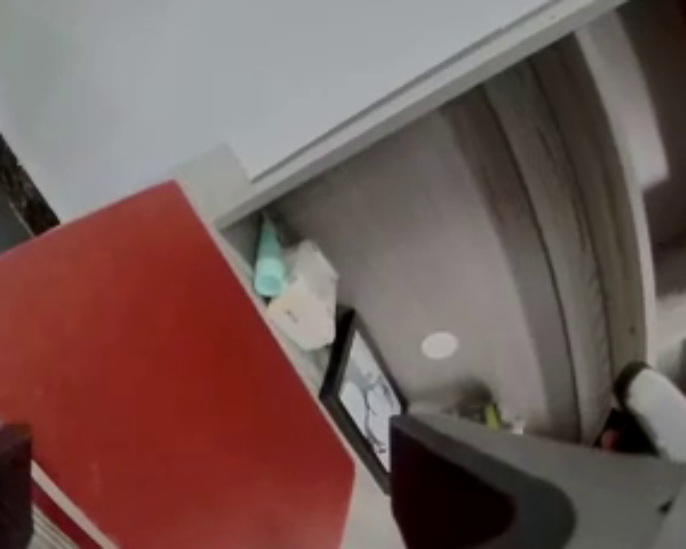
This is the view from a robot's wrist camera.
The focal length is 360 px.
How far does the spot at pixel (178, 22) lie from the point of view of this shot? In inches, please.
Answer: 13.1 inches
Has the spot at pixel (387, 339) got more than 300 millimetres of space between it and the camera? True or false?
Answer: True
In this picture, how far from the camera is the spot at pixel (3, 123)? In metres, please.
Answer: 0.382 metres
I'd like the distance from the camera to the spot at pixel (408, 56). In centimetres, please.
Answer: 35.5 centimetres
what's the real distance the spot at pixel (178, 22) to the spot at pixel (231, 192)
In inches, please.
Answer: 8.6 inches
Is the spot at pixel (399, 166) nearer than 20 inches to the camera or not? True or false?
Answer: True
